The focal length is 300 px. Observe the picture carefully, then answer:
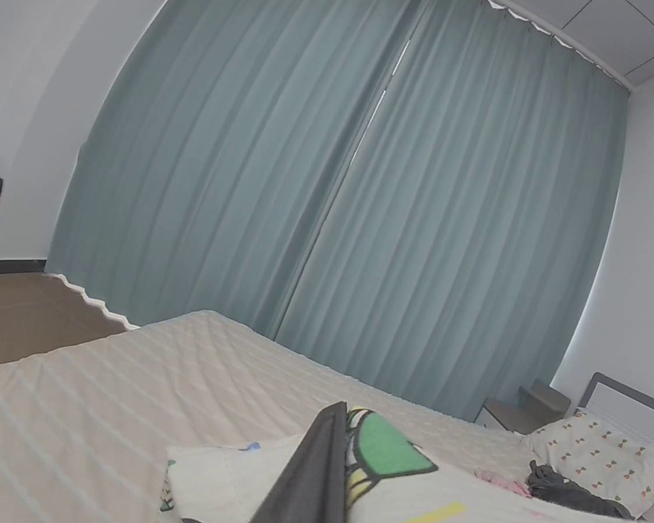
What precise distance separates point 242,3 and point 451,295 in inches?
87.22

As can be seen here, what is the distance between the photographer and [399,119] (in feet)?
4.961

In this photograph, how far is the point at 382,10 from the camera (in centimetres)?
149.3

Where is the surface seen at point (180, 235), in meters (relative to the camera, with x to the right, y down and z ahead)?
(-0.815, -0.143, 1.588)

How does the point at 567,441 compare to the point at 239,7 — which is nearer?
the point at 567,441

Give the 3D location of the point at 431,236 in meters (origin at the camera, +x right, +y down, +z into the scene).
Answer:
(0.546, -0.128, 1.516)

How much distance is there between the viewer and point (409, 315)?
1.534 m

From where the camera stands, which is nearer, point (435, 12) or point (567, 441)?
point (567, 441)

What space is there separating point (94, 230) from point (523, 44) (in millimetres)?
3014

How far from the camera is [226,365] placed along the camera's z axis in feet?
3.199

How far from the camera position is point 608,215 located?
1.461m

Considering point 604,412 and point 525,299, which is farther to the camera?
point 525,299

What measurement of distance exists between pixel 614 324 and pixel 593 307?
8.99 inches

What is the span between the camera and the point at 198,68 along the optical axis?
156.1cm

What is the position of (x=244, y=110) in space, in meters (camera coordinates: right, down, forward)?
(-0.470, -0.833, 1.550)

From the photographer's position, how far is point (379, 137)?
59.70 inches

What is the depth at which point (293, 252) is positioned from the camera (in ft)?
5.080

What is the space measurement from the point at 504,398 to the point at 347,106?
6.391 ft

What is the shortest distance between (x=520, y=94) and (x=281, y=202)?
62.63 inches

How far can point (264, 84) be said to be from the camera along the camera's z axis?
60.62 inches

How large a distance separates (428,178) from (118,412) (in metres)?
1.583
